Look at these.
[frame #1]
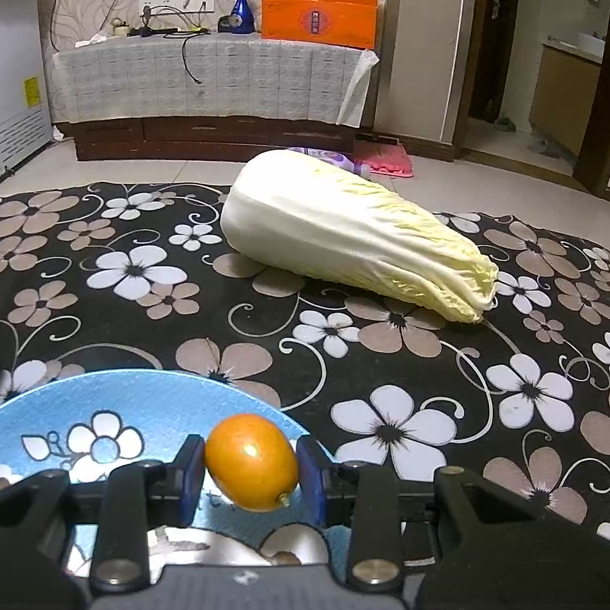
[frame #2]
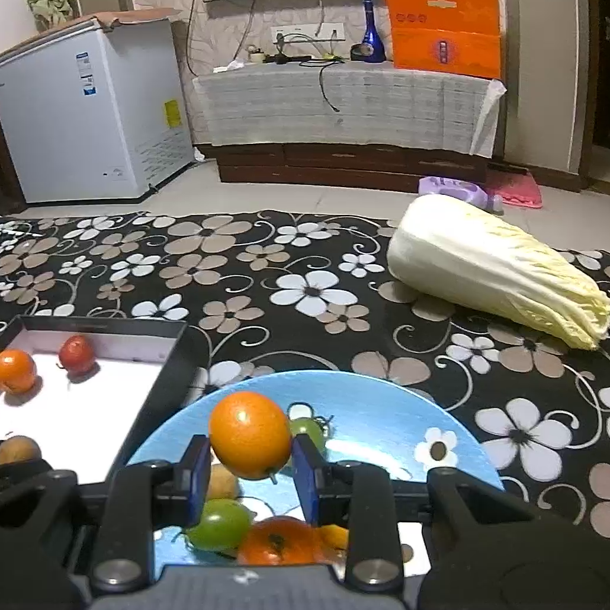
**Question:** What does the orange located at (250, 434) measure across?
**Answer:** ~26 mm

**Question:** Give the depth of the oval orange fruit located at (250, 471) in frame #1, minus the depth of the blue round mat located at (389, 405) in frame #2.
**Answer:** -121 mm

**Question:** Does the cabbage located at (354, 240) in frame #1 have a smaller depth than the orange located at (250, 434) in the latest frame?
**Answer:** no

